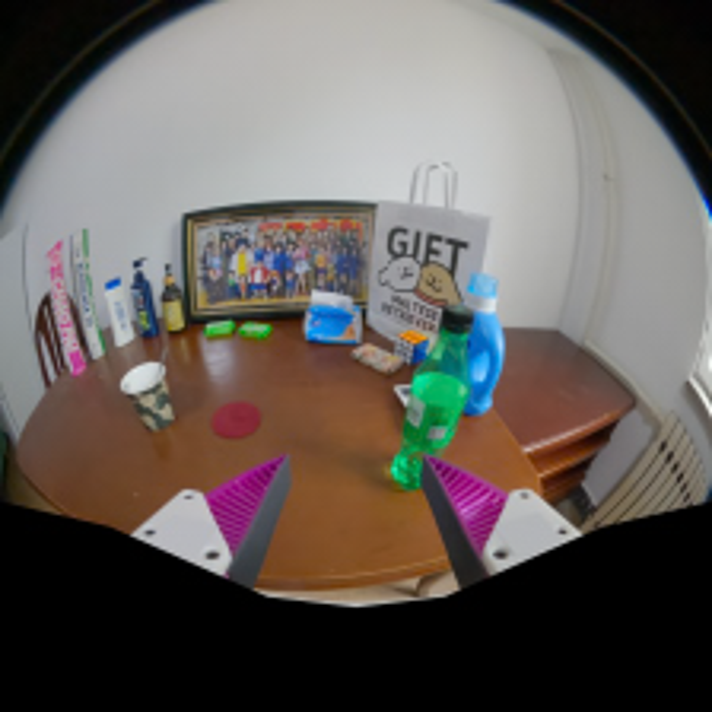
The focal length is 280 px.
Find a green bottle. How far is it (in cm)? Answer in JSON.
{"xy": [440, 383], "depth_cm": 25.7}
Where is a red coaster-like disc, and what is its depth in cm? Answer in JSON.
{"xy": [233, 417], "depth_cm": 44.0}
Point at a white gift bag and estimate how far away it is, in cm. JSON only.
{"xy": [424, 259], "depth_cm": 59.1}
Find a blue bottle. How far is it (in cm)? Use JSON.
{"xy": [484, 351], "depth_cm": 44.6}
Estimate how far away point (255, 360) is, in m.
0.608
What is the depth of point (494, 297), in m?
0.430
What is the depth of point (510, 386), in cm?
69.2
